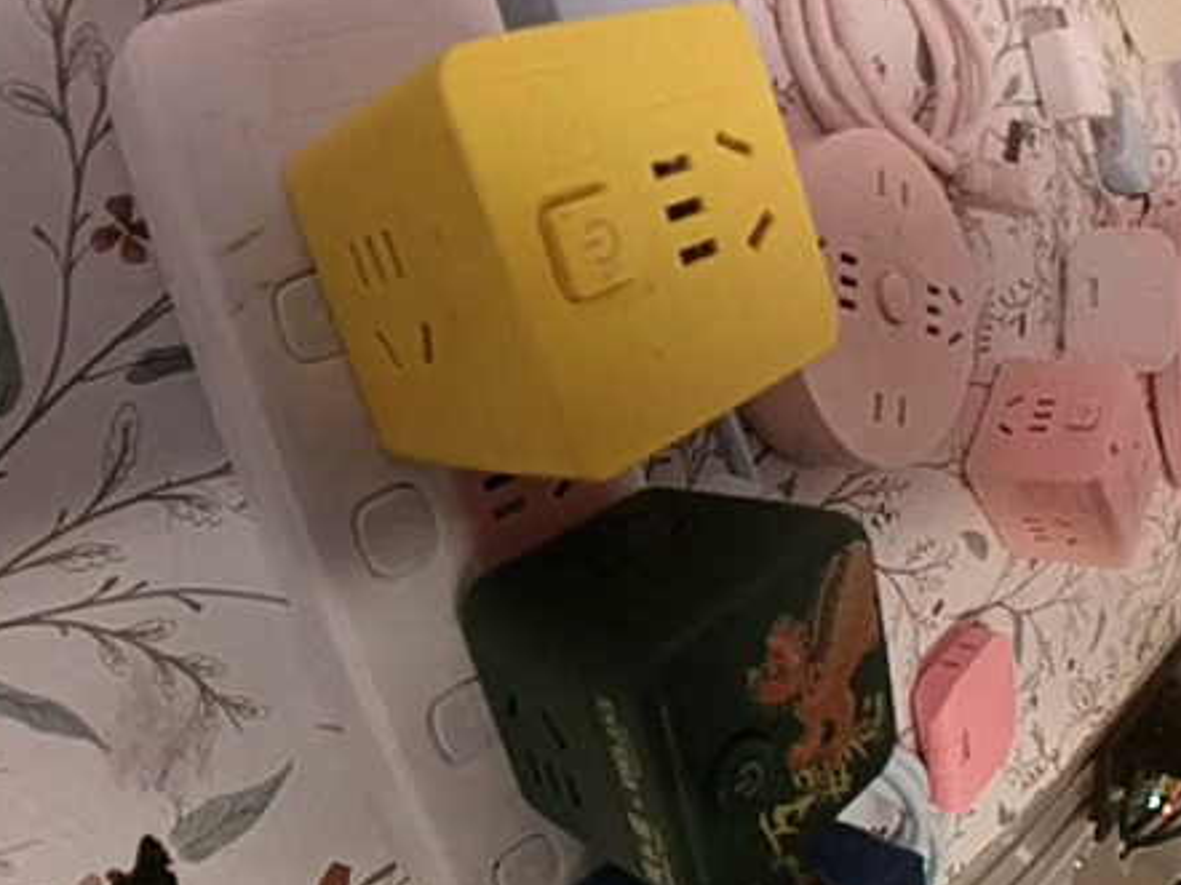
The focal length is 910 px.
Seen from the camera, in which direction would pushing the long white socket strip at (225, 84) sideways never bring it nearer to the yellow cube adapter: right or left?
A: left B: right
A: left

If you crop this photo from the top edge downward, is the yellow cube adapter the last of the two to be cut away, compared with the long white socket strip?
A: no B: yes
B: yes

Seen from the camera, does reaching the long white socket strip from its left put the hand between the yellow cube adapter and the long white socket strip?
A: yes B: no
B: no

